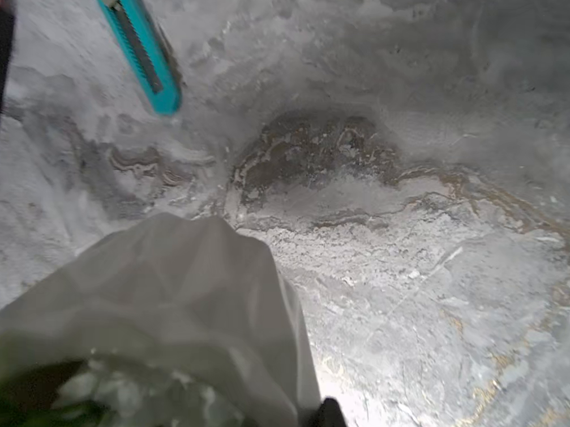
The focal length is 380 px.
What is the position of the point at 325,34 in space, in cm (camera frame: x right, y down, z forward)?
(2.7, -10.9, 24.6)

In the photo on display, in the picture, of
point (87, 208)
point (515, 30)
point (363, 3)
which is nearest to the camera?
point (515, 30)

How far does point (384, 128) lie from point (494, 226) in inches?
3.26

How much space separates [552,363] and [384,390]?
0.09 meters

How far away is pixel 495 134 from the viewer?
0.675ft

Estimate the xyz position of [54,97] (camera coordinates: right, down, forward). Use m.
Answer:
(-0.207, -0.097, 0.352)

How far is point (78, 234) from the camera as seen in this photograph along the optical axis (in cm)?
34.0

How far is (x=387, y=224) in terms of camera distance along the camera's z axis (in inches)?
9.10

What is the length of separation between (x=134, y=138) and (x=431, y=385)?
0.27 meters

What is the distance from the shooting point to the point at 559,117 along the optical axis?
0.19 meters

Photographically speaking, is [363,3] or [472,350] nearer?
[472,350]

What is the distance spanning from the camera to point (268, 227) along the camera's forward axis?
0.867 feet

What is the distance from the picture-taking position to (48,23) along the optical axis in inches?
13.93

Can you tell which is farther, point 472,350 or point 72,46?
point 72,46

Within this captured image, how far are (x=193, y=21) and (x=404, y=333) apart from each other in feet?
0.83

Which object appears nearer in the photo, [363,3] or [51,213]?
[363,3]

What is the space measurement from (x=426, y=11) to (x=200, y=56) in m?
0.16

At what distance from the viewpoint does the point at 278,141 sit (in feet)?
0.85

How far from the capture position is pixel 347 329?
0.795 feet

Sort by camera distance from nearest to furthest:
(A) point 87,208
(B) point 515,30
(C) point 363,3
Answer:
(B) point 515,30 < (C) point 363,3 < (A) point 87,208

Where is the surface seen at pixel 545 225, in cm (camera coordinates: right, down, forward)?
(14.0, 0.6, 19.6)

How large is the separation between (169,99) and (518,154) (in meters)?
0.24

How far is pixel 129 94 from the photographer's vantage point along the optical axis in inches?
12.40
